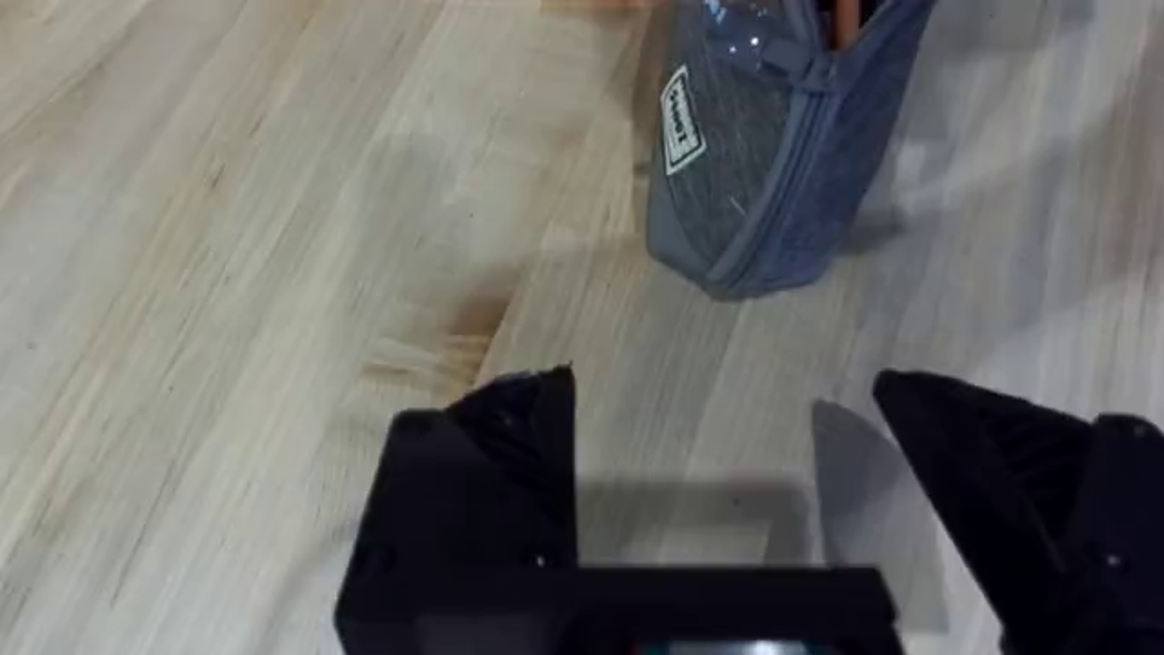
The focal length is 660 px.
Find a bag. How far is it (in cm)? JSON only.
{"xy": [782, 108], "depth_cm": 21.0}
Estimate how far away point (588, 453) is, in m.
0.261
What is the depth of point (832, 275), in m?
0.282
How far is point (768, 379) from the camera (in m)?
0.269
